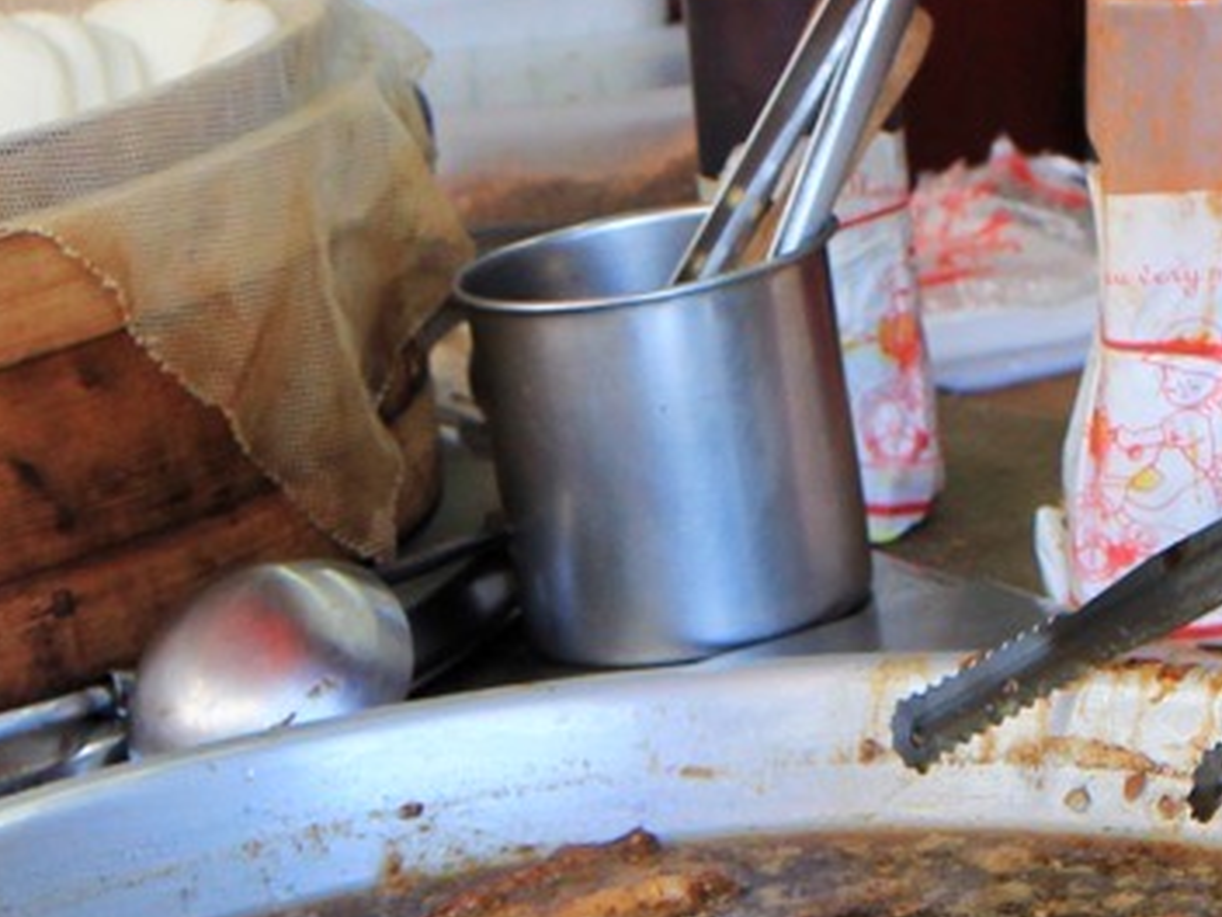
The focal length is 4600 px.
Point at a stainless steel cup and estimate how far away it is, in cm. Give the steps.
Position in the image: (668, 442)
Endpoints: (567, 227), (758, 637)
Size in pixels = √((758 - 567)² + (637 - 227)²) = 452 px
Real size ≈ 13.0 cm
Depth = focal length · real size / size in pixels = 4600 · 13.0 / 452 = 132.3 cm
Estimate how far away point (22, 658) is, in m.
1.339
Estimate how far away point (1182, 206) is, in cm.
123.9
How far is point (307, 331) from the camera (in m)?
1.371
